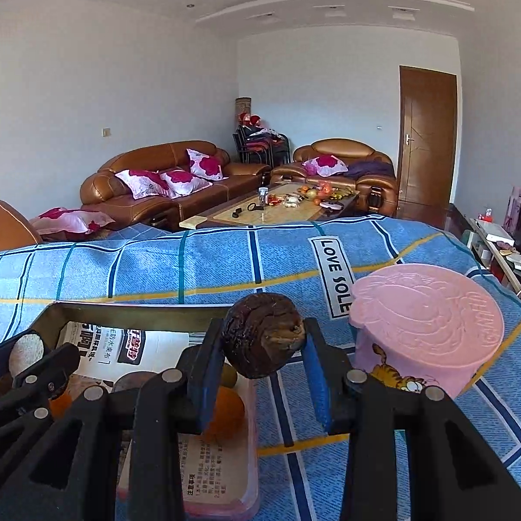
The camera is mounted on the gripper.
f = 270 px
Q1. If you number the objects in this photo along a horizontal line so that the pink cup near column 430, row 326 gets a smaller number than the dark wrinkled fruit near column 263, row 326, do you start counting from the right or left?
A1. right

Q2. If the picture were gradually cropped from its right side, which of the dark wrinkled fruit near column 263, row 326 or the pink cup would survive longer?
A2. the dark wrinkled fruit

